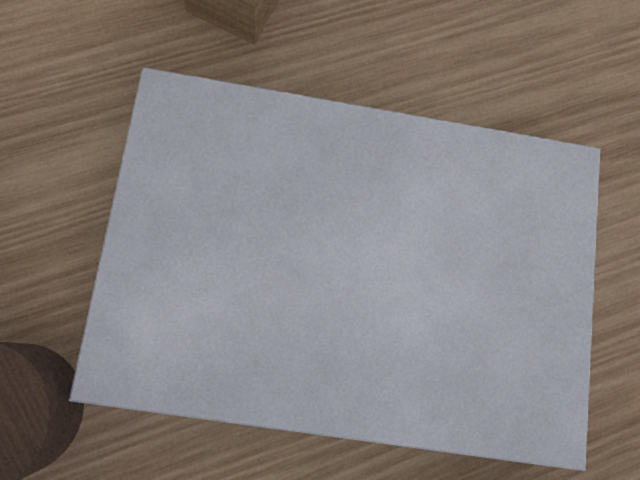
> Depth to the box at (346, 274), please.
The depth is 25.3 centimeters.
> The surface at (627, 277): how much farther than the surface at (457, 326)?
by 4.5 centimeters
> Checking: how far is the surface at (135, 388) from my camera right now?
23.6 centimeters from the camera.
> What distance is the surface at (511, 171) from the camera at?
It's about 27.0 centimeters away.
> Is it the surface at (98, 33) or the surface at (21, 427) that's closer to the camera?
That's the surface at (21, 427).
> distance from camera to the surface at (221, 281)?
24.7 centimeters.
